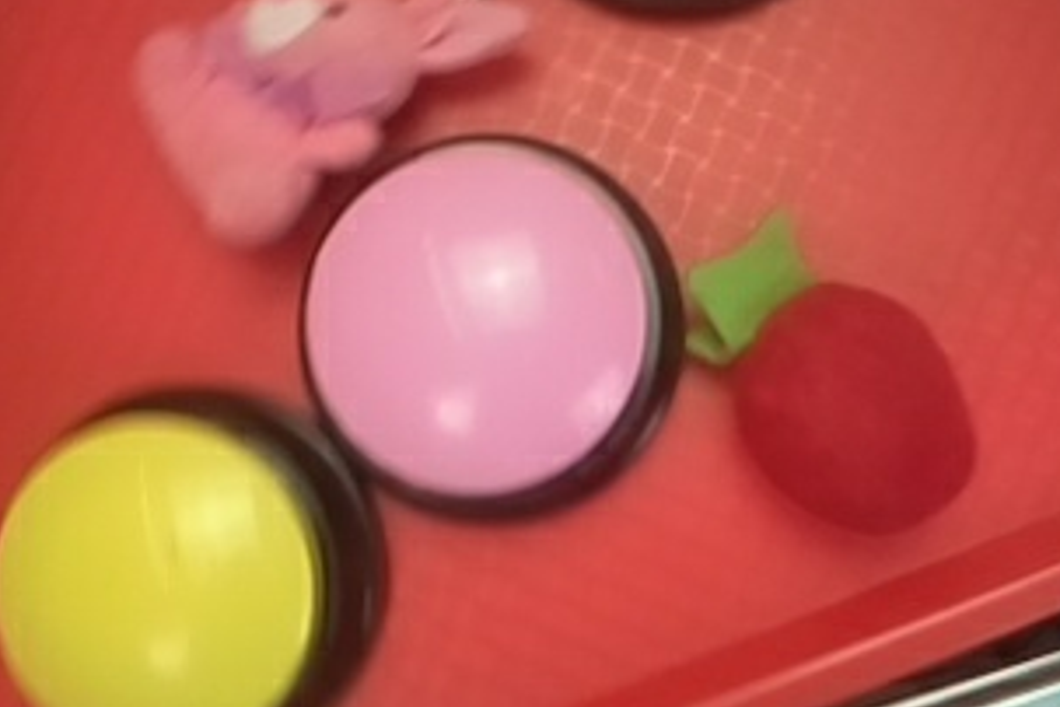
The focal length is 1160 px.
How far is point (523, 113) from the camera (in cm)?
26.6
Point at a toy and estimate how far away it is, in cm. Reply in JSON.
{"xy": [285, 85], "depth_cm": 24.1}
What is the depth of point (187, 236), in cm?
26.3
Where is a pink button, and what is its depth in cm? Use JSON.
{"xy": [477, 320], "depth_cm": 23.6}
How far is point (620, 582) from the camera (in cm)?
26.2
